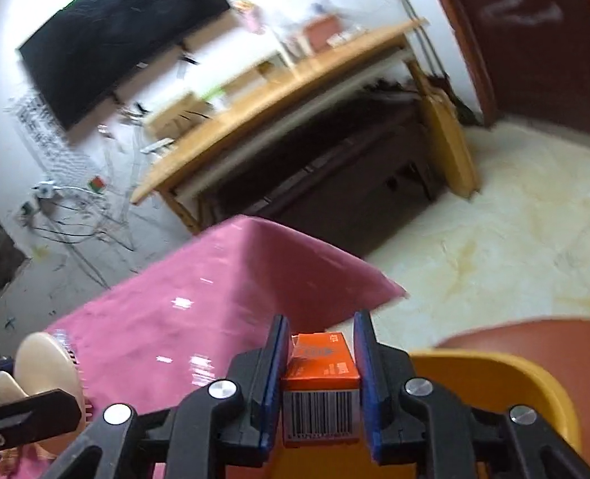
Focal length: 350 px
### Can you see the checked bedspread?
no

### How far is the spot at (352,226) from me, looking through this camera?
1568 millimeters

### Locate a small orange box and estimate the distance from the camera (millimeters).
(321,368), 101 millimeters

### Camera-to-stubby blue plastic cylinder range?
can't see any stubby blue plastic cylinder

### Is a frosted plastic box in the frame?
no

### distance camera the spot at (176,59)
1393 millimeters

